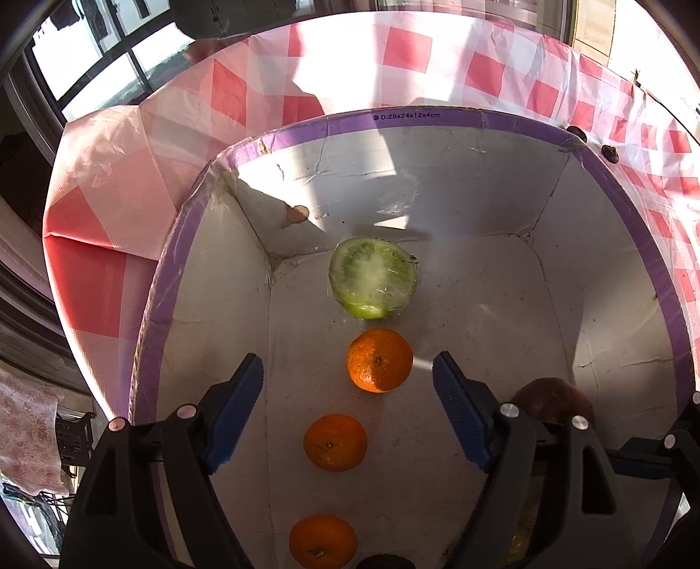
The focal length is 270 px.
the wrapped green half-fruit width, estimated (cm): 5.9
the white box depth (from camera) (cm): 16.8
estimated depth of the red-checked cloth (cm): 23.2
